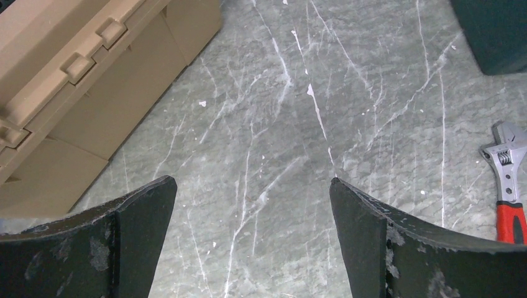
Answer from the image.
forward reach from the jaw tips to the red-handled wrench: 0.161 metres
gripper lateral delta to the tan toolbox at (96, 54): Left: 0.163 metres
the red-handled wrench L/R of the jaws: Right
